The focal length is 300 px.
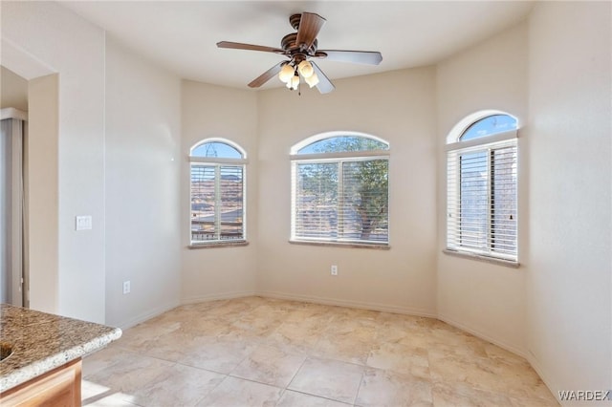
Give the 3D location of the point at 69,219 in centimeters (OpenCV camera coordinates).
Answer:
(-190, 13, 245)

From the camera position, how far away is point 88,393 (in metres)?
2.08

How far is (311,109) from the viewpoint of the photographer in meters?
4.01

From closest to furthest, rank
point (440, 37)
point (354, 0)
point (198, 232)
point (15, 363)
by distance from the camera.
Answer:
1. point (15, 363)
2. point (354, 0)
3. point (440, 37)
4. point (198, 232)

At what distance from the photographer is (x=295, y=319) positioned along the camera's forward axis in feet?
11.3

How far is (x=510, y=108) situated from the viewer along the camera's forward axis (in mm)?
2719

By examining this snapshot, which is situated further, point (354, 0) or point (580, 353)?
point (354, 0)

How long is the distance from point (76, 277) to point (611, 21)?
391cm

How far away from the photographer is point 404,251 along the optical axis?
3.59 metres

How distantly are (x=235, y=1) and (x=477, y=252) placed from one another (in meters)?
3.13

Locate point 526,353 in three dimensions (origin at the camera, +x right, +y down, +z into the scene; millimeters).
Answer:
(1873, 1272, 2590)

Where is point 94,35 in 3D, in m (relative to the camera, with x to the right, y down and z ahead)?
(-1.86, -1.47, 2.68)

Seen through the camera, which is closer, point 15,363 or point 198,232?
point 15,363

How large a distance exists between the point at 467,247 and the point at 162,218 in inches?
136

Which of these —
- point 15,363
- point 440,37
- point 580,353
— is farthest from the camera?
point 440,37

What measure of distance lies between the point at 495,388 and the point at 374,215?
206 cm

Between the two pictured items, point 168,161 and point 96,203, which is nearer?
point 96,203

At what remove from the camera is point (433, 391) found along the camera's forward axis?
213 cm

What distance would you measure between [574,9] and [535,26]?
24.3 inches

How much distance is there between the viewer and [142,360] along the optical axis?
251 cm

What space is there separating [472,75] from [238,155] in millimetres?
2946

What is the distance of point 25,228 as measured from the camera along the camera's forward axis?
3.46 m

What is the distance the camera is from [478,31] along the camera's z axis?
2771mm
